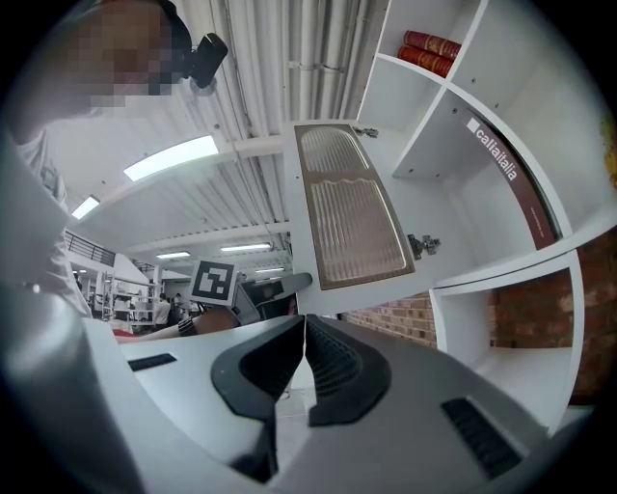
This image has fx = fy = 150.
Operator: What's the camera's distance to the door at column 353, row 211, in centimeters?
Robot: 32.2 cm.
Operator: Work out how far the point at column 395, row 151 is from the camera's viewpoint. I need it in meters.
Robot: 0.406 m.
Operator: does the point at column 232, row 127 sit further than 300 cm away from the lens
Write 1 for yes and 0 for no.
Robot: 0
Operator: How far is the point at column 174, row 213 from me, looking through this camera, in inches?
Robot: 86.3 in.
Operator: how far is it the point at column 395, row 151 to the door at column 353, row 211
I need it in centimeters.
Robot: 32.4 cm.
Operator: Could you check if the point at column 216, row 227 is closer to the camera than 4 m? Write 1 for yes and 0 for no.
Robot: 1
